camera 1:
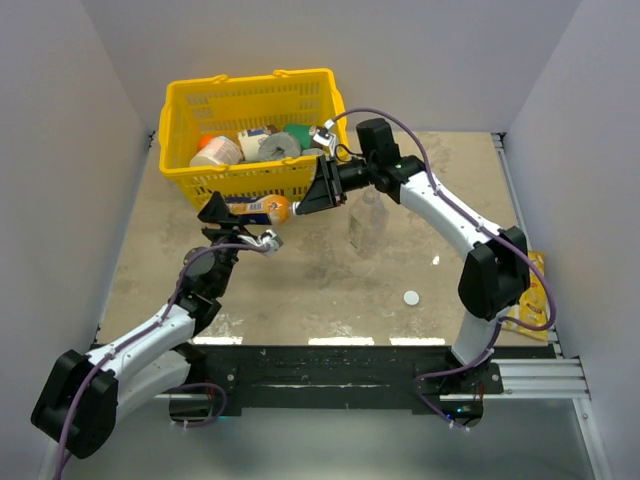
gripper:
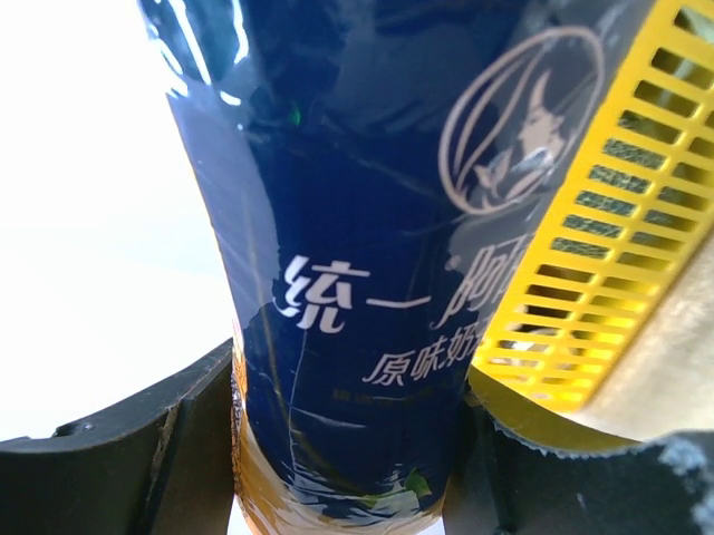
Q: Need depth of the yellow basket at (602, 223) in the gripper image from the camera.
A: 25.7 cm
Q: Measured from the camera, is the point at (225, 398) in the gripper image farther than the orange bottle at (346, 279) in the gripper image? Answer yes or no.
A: yes
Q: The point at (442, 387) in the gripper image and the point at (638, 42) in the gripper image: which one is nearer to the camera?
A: the point at (442, 387) in the gripper image
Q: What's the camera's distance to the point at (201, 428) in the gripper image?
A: 9.5 cm
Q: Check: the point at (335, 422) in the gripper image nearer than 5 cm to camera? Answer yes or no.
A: no
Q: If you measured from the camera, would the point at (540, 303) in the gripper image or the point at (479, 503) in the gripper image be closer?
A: the point at (479, 503) in the gripper image
